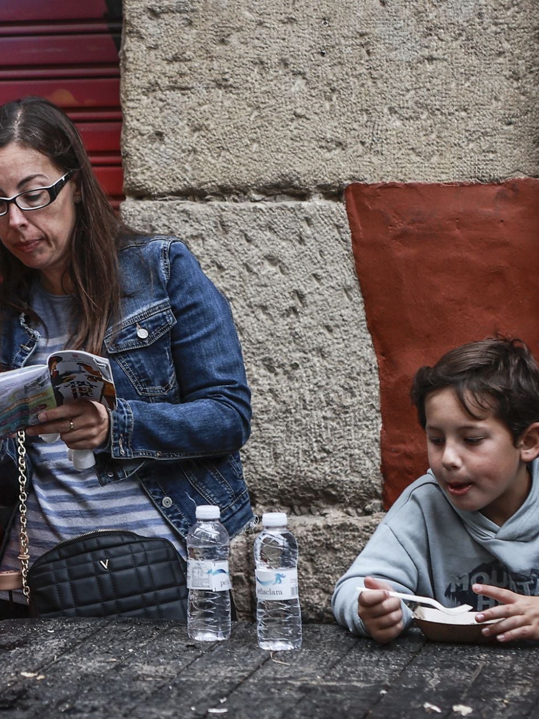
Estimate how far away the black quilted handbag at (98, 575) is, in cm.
270.7
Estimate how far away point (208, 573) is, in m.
2.508
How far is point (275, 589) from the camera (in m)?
2.410
